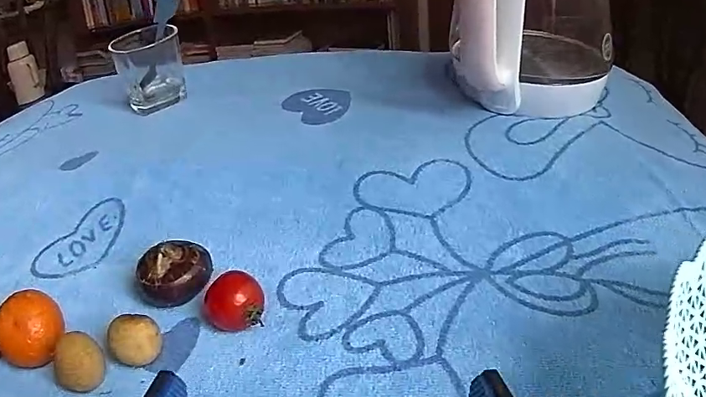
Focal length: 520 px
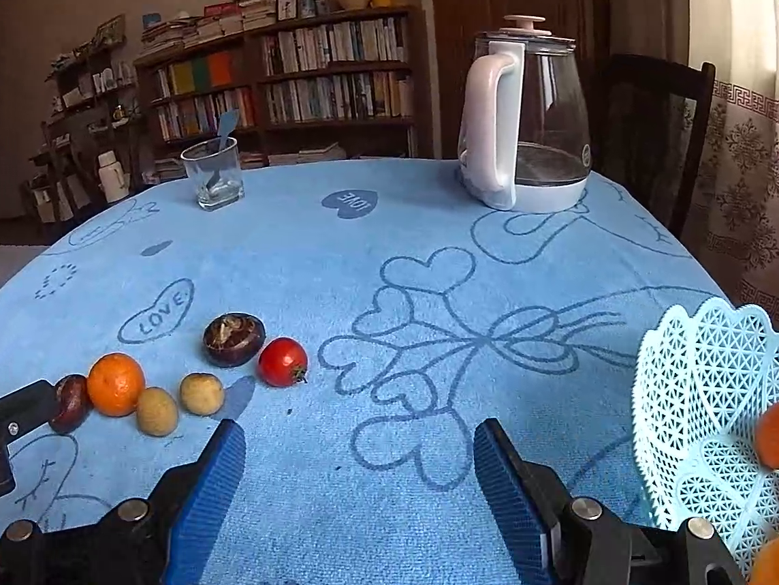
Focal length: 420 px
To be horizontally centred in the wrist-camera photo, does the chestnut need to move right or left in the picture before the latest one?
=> right
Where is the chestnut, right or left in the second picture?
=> left
